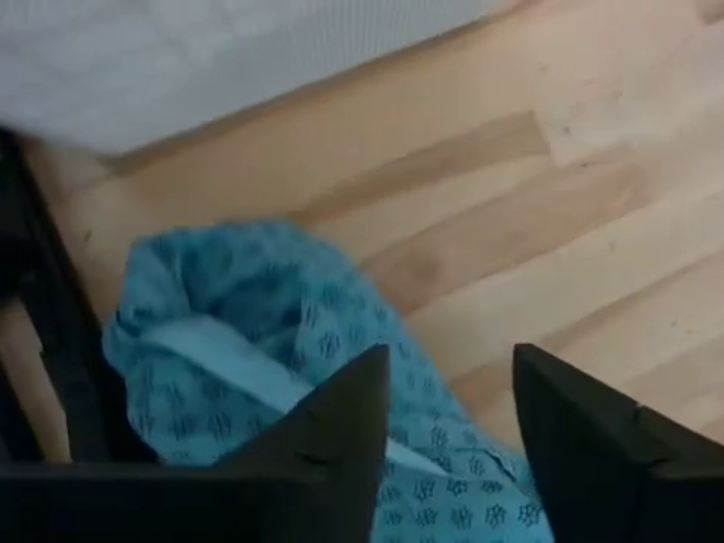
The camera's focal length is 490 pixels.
Operator: How far does the teal snowflake-patterned cloth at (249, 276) sit to either side of the jaws?
[A] left: 8 centimeters [B] right: 8 centimeters
Robot: A
Operator: What is the projected distance from the fingertips to the teal snowflake-patterned cloth along the approach direction?
[A] 3 centimeters [B] 6 centimeters [C] 2 centimeters [D] 11 centimeters
Robot: D
